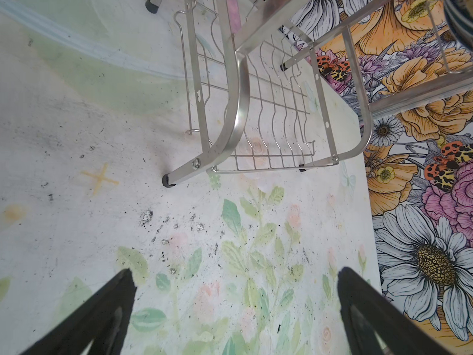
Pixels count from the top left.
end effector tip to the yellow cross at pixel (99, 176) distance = 182 millimetres.
